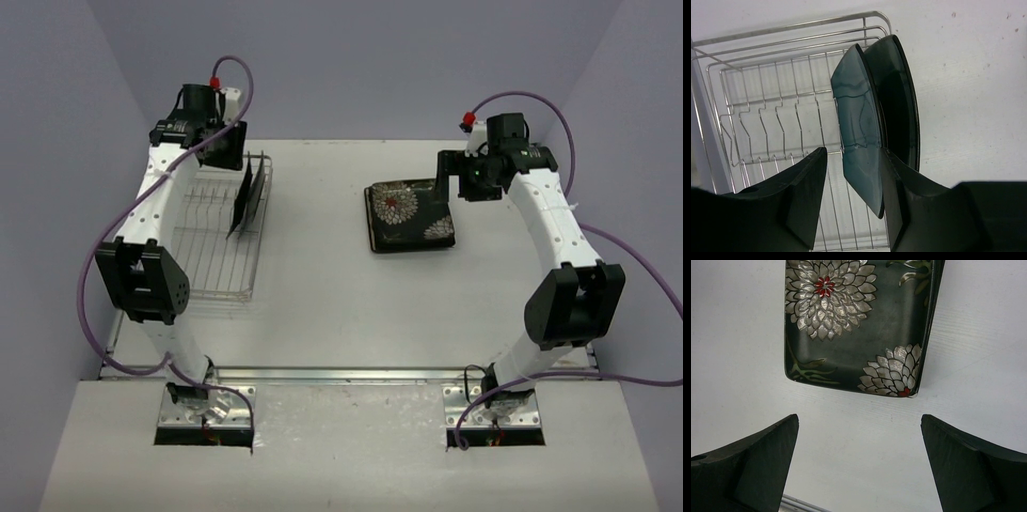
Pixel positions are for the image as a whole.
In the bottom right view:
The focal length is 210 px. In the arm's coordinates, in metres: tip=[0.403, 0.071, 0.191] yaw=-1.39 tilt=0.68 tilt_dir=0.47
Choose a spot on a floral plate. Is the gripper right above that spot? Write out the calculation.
Floral plate: at (854, 328)
Spot straight below the gripper: (881, 386)
Error right in the image: about -0.039 m
Error up in the image: about 0.077 m
Image right, in the arm's axes = (cos(yaw), sin(yaw)) = (cos(-1.39), sin(-1.39)) = (0.180, -0.984)
Image up, in the arm's axes = (-sin(yaw), cos(yaw)) = (0.984, 0.180)
Move = error right * image right + error up * image up = -0.039 * (0.180, -0.984) + 0.077 * (0.984, 0.180) = (0.069, 0.052) m
Goal = tip + move = (0.403, 0.071) + (0.069, 0.052) = (0.472, 0.123) m
Length of the move = sqrt(0.069^2 + 0.052^2) = 0.086 m
Lined up (within 0.02 m)? 0.086 >= 0.02, so no
